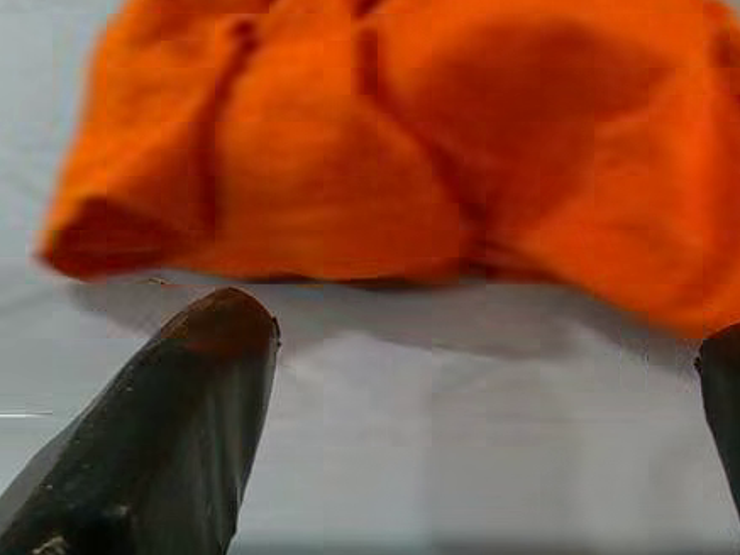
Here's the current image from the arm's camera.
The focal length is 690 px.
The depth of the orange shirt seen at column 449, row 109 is 0.185 metres.
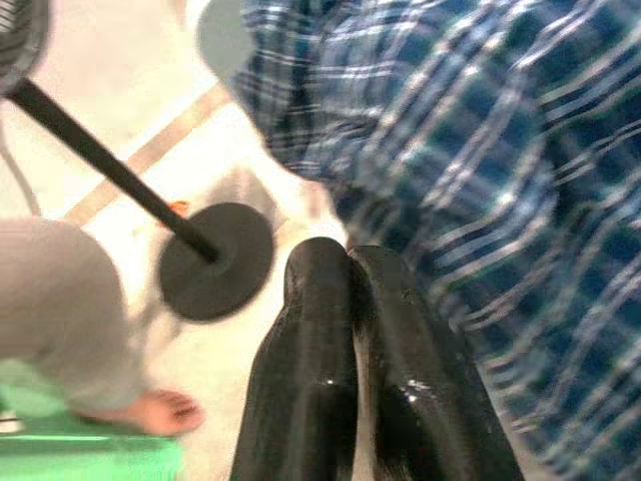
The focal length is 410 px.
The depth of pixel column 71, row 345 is 0.450 metres.
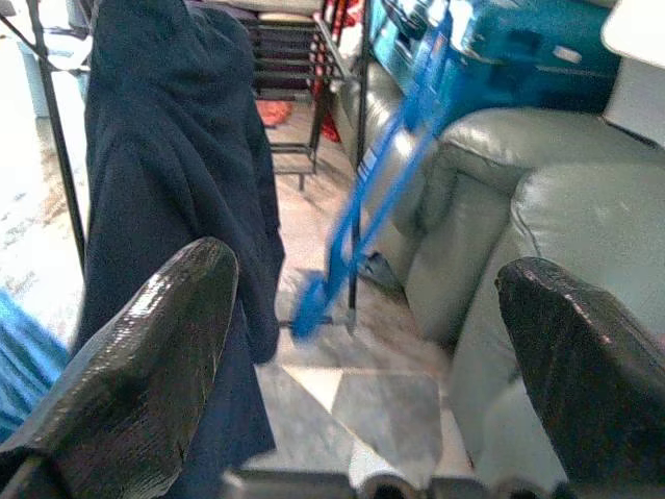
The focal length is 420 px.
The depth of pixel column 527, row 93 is 0.751 metres.
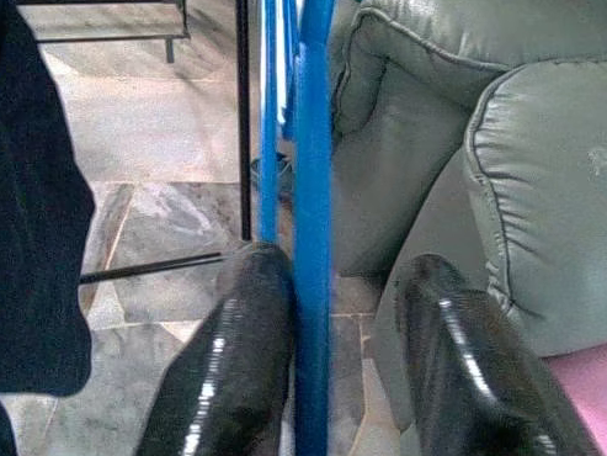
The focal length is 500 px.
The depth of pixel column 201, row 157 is 1.028 metres.
